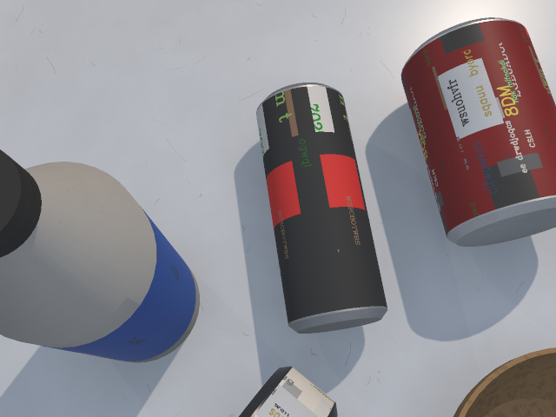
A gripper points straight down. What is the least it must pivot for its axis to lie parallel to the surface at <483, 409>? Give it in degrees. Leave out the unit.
35
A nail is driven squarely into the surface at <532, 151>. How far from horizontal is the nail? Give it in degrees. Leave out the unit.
88
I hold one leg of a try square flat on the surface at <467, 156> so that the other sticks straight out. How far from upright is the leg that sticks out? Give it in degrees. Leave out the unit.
44
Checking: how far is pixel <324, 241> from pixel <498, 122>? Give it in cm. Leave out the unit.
11
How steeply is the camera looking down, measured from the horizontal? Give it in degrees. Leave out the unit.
72
